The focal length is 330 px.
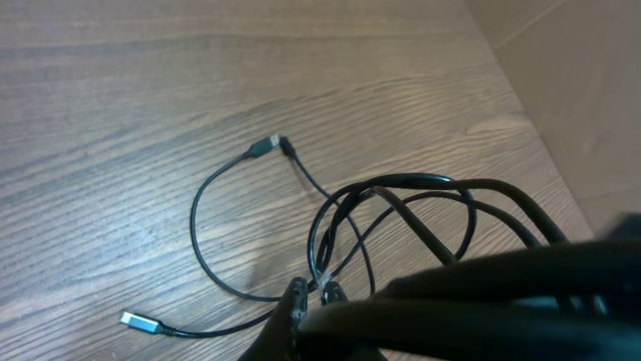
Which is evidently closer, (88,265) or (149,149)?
(88,265)

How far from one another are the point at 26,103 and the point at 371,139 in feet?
1.230

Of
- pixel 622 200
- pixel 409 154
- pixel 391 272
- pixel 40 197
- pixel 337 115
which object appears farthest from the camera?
pixel 622 200

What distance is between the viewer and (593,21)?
59.7 centimetres

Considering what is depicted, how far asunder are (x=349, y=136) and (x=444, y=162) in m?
0.183

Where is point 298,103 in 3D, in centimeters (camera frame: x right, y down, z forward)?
(-2.8, -10.0, 42.3)

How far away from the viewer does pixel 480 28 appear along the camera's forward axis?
0.749m

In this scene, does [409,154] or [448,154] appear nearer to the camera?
[409,154]

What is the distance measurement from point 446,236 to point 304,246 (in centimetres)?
23.0

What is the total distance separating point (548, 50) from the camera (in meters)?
0.661

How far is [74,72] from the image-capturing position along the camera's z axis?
1.007 ft

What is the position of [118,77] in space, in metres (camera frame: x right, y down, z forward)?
(-0.202, -0.103, 0.324)

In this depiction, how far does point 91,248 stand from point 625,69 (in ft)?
2.761

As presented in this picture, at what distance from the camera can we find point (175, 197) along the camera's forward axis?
0.314m

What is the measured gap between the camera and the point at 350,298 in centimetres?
36.7

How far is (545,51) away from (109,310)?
0.840 m

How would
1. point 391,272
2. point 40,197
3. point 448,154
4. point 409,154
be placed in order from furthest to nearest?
point 448,154 > point 409,154 > point 391,272 > point 40,197

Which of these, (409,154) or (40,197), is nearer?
(40,197)

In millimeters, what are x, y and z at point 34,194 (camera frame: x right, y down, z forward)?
(-232, 11, 263)

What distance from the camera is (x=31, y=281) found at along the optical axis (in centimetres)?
24.5

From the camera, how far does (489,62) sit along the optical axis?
0.717 m

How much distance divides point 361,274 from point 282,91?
0.246 meters

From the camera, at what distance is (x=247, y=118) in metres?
0.380
